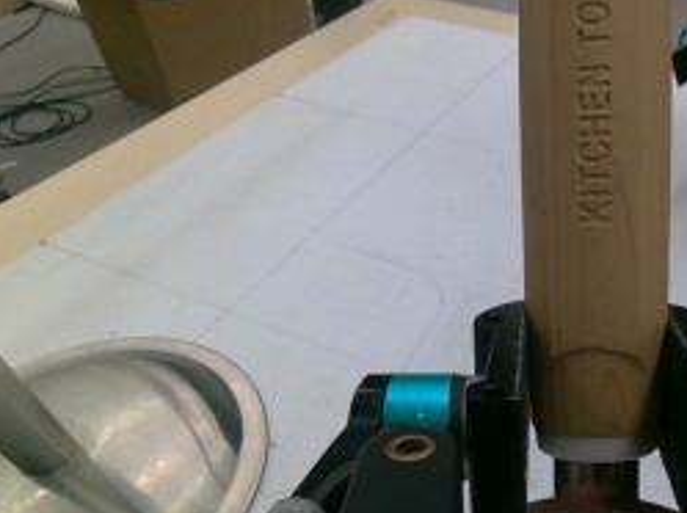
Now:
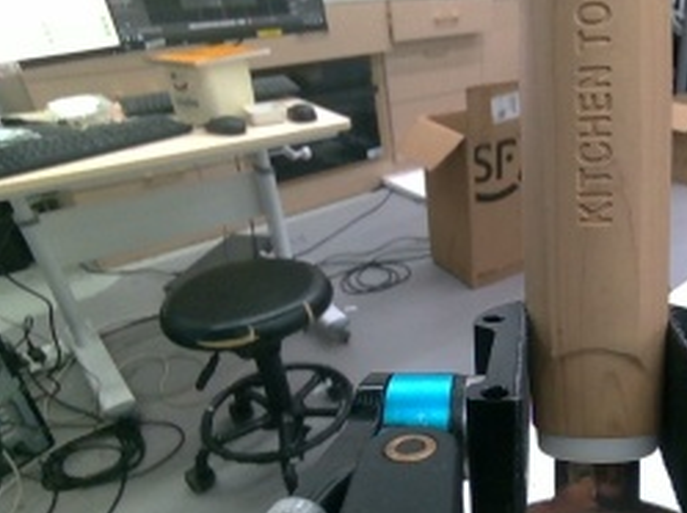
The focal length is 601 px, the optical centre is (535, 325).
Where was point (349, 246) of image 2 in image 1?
out of view
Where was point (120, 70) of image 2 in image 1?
out of view
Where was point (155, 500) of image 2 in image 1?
out of view
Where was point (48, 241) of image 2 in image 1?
out of view
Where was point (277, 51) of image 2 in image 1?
out of view
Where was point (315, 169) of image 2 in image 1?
out of view
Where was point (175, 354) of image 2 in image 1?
out of view
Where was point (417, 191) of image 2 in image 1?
[83, 7]
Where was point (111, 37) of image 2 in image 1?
out of view
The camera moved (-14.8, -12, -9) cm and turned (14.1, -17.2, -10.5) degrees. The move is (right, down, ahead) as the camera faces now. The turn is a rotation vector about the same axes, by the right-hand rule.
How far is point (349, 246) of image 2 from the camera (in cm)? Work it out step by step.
In image 1: out of view, so can't triangulate
Depth: about 233.9 cm
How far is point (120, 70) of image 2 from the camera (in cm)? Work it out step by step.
In image 1: out of view, so can't triangulate
Depth: about 199.3 cm
